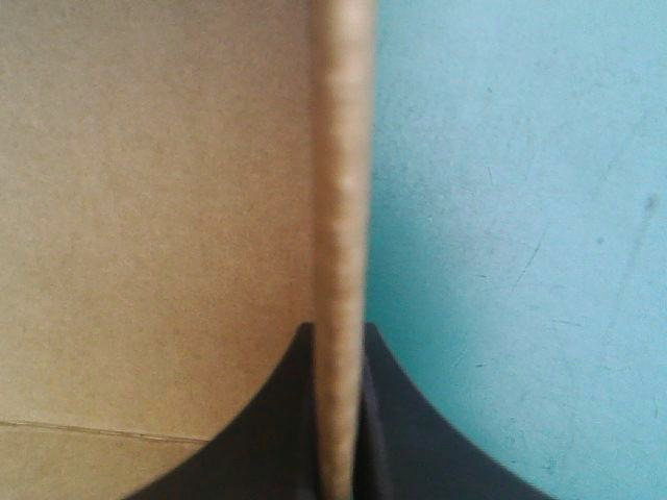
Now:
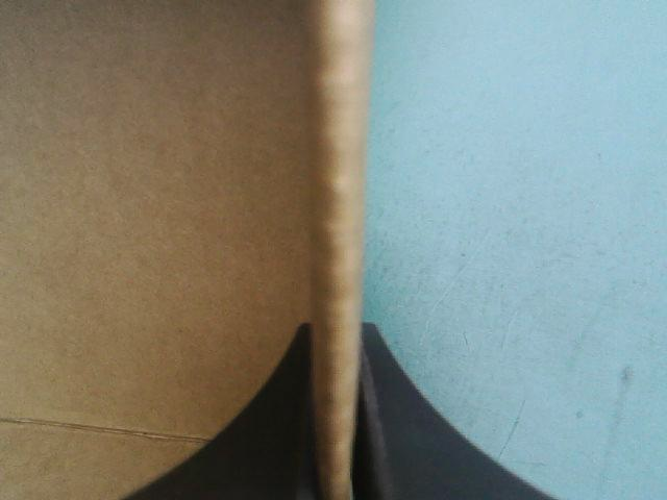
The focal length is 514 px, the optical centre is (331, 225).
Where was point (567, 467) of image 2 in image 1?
[584, 288]
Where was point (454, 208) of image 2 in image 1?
[482, 44]
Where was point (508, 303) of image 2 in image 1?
[533, 138]
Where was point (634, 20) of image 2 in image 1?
out of view
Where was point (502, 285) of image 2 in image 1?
[529, 121]
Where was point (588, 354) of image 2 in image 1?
[613, 184]
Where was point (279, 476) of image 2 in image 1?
on the gripper
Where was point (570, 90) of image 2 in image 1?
out of view
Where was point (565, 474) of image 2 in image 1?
[581, 295]
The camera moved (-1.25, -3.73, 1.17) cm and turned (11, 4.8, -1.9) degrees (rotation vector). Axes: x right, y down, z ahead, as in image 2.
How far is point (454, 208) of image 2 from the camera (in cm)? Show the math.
In image 1: (482, 44)
Lens distortion: small
With the camera's turn undone = (482, 44) rotated by (-11, -4.8, 1.9) degrees = (434, 156)
Shift in y = 156 - 208 = -52 px
Pixels from centre = 156 - 225 = -69 px
Depth = (focal length * move down - pixels from centre * move ahead) / shift = (514 * (-3.73) - (-69) * 1.17) / (-52) = (-1917.22 - (-80.73)) / (-52) = -1836.49 / (-52) = 35.3 cm
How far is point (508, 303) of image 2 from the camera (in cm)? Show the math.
In image 1: (533, 138)
Lens distortion: small
With the camera's turn undone = (533, 138) rotated by (-11, -4.8, 1.9) degrees = (484, 244)
Shift in y = 244 - 303 = -59 px
Pixels from centre = 244 - 225 = 19 px
Depth = (focal length * move down - pixels from centre * move ahead) / shift = (514 * (-3.73) - 19 * 1.17) / (-59) = (-1917.22 - 22.23) / (-59) = -1939.45 / (-59) = 32.9 cm
